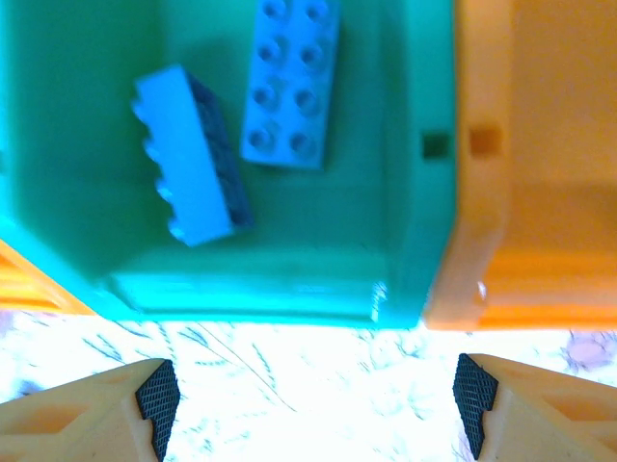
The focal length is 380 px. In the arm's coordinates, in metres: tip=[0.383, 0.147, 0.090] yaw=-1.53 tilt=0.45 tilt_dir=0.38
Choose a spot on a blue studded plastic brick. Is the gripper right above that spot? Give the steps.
Blue studded plastic brick: at (296, 33)
Going straight down, the gripper lands at: (331, 332)
Gap right in the picture ≈ -0.012 m
Gap up in the picture ≈ 0.109 m
Picture right, in the arm's axes = (cos(yaw), sin(yaw)) = (cos(-1.53), sin(-1.53)) = (0.041, -0.999)
Picture up, in the arm's axes = (-sin(yaw), cos(yaw)) = (0.999, 0.041)
Move = gap right * picture right + gap up * picture up = -0.012 * (0.041, -0.999) + 0.109 * (0.999, 0.041) = (0.108, 0.016) m
Goal = tip + move = (0.383, 0.147) + (0.108, 0.016) = (0.491, 0.163) m
Length of the move = sqrt(0.108^2 + 0.016^2) = 0.109 m
Lined up (within 0.02 m)? 0.109 >= 0.02, so no
